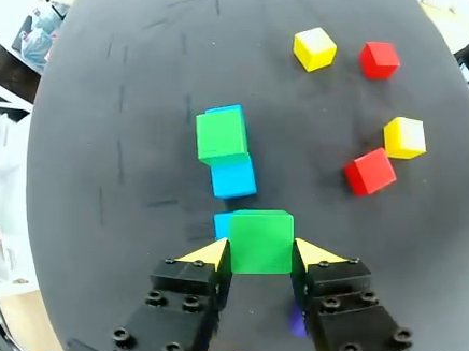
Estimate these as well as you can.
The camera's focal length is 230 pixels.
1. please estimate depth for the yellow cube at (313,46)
Its depth is about 7.5 in.
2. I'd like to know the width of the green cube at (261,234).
1.2 in, roughly.
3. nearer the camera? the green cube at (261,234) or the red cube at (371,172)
Closer: the green cube
